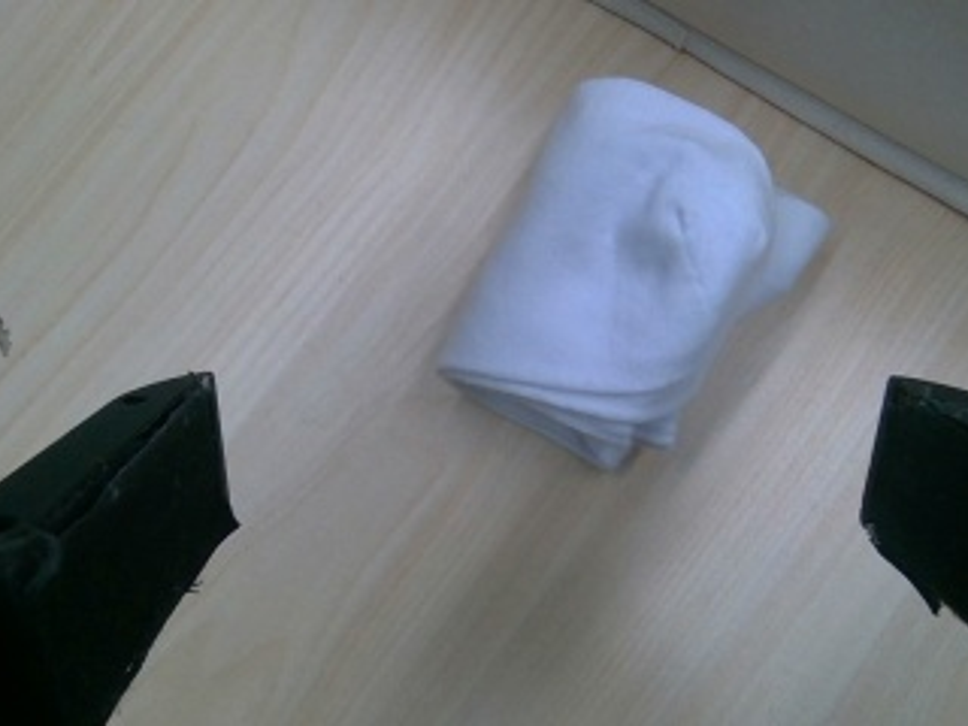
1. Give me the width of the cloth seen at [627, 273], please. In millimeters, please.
Side to side, the width of the cloth seen at [627, 273] is about 63 mm.
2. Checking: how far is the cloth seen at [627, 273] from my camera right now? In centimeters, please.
The camera sees the cloth seen at [627, 273] at a depth of 16 cm.
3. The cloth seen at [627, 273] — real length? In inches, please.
In real life, the cloth seen at [627, 273] is about 4 in long.
